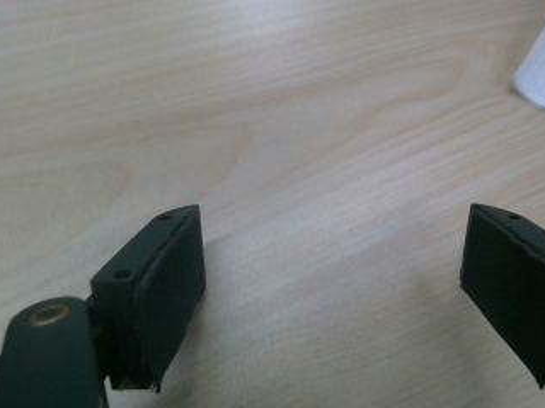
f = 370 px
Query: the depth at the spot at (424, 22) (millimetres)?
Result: 160 millimetres or so.
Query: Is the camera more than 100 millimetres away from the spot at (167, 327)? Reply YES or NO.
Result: NO.
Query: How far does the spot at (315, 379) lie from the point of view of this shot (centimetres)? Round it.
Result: The camera is 10 centimetres from the spot at (315, 379).
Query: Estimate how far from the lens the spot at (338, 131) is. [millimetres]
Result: The camera is 134 millimetres from the spot at (338, 131).
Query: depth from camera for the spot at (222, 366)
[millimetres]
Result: Depth: 101 millimetres.
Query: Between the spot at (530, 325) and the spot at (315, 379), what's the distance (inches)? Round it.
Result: That's roughly 2 inches.
